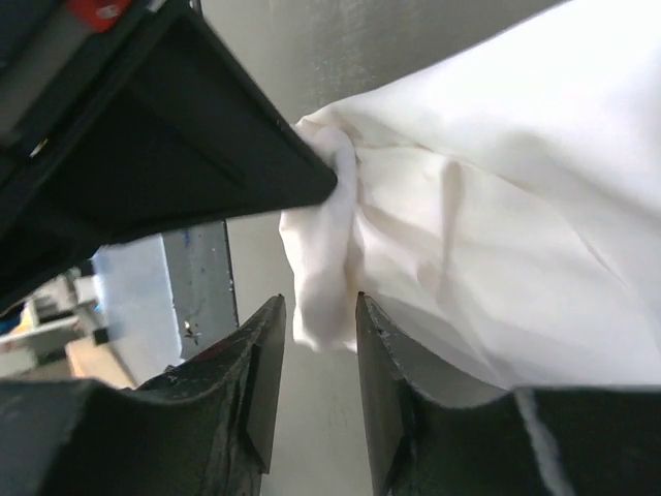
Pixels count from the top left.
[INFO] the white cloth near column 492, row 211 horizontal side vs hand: Right
